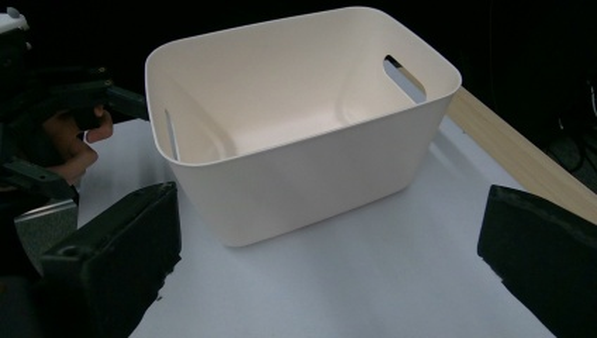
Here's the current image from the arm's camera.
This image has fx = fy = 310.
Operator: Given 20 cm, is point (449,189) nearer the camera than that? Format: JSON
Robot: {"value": false}
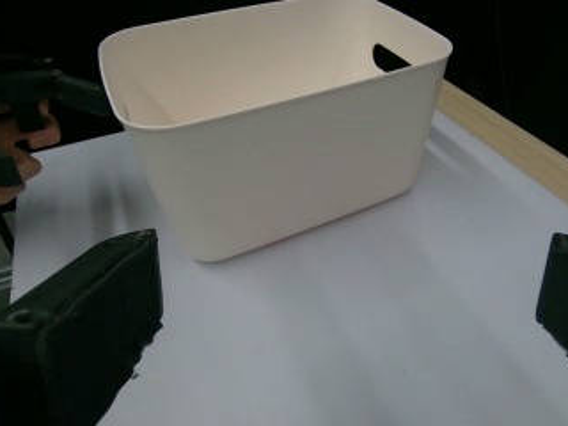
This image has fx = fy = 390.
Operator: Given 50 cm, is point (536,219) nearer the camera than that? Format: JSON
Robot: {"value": true}
